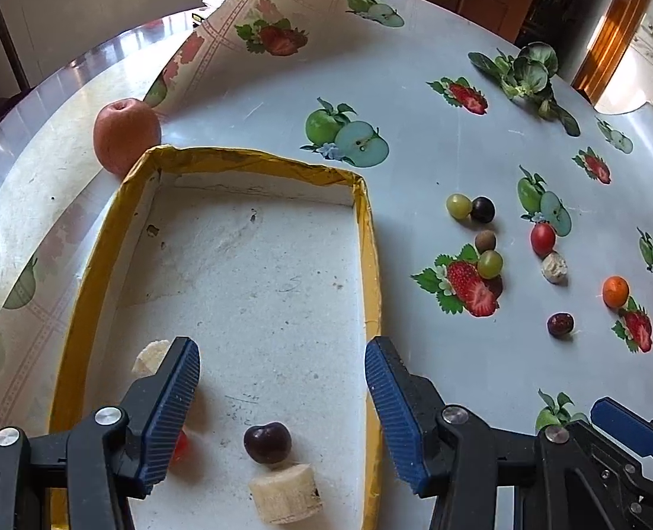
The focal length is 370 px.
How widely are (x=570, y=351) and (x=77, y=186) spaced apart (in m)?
0.54

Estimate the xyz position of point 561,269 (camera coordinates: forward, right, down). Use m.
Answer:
(0.327, 0.248, 0.008)

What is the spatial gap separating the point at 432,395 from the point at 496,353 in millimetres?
229

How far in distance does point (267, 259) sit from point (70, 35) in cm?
123.1

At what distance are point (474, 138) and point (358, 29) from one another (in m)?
0.22

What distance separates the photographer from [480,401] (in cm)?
25.5

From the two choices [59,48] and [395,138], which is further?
[59,48]

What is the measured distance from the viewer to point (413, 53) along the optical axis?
43.5cm

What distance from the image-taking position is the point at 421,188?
1.186 ft

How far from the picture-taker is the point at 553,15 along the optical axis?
2052 millimetres

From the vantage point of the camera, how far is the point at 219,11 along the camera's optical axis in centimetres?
33.7

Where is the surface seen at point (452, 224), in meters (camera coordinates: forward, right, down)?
(0.346, 0.125, -0.039)

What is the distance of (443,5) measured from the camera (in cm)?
166.5

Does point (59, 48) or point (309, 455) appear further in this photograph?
point (59, 48)

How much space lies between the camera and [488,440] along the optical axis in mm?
70

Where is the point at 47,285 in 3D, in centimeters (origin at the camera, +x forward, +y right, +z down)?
(22.7, -21.9, 1.9)

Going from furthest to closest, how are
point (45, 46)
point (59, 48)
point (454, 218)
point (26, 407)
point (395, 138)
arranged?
1. point (59, 48)
2. point (45, 46)
3. point (395, 138)
4. point (454, 218)
5. point (26, 407)

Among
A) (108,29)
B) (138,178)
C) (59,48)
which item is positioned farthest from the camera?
(108,29)

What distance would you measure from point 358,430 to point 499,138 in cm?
38.0

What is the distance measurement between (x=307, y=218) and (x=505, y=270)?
20.0cm

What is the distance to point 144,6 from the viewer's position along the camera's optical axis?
40.04 inches

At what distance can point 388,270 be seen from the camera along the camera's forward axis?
0.30m

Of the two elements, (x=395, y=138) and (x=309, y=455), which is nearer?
(x=309, y=455)
